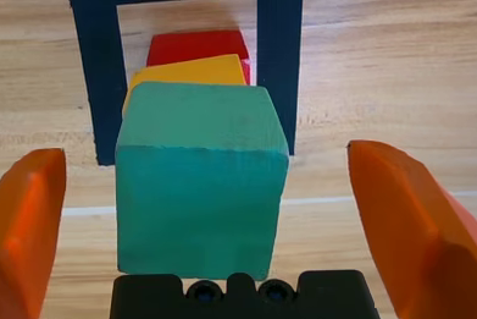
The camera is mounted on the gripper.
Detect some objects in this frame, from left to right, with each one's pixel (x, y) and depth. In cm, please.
red block: [167, 48], 20.7 cm
green block: [201, 170], 11.2 cm
yellow block: [221, 69], 17.8 cm

